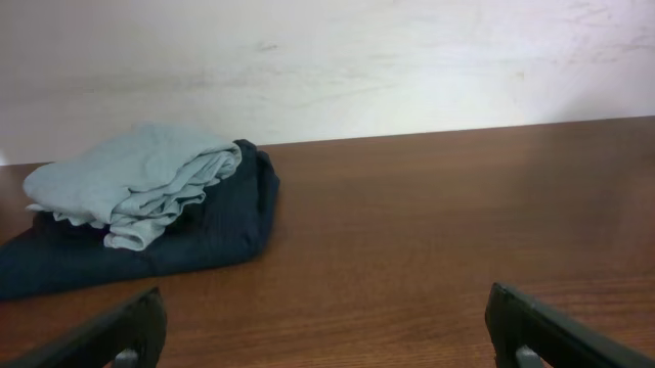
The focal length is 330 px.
<question>How far forward must the end effector still travel before its fingertips draw even with the dark cloth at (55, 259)? Give it in centimeters.</question>
<answer>17.8</answer>
<question>my fingertips and the grey garment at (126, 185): how far apart? Give it in centimeters.</question>
<answer>30.3</answer>
<question>Is the dark cloth on the left or right of the gripper as seen in the photo?</question>
<answer>left</answer>
